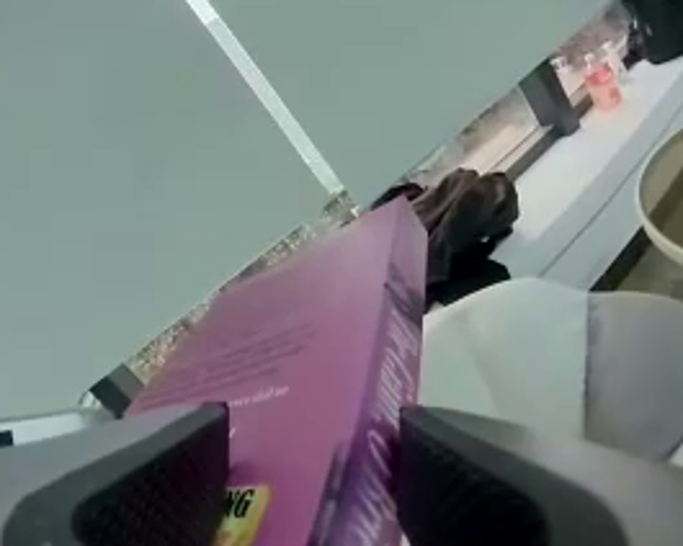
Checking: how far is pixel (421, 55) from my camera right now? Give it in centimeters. About 94.2 cm from the camera.
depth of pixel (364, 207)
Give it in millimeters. Depth: 994 mm.
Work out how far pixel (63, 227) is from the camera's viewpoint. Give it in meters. It's roughly 0.795 m from the lens.
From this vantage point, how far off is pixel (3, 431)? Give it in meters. That's 0.121 m.
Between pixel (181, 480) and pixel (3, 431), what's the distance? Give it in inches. My estimate is 4.3 in.
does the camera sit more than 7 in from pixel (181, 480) nope
